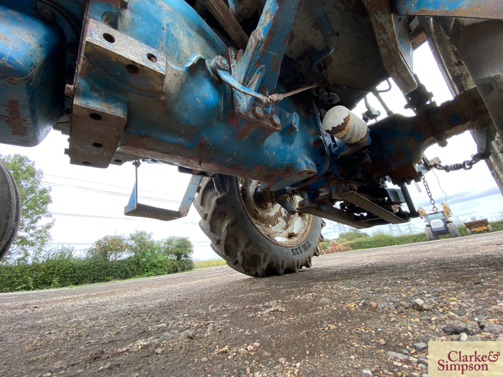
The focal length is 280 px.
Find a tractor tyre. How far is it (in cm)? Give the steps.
Location: (255, 228)
Edges: (196, 196), (311, 259)
Apparent size = √((311 - 196)² + (259 - 196)²) = 131 px
Physical size ≈ 114.0 cm
Distance = focal length × physical size / apparent size = 280 × 114.0 / 131 = 243.7 cm
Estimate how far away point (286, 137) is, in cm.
160.1
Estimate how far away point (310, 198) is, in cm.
216.0
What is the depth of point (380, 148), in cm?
204.9
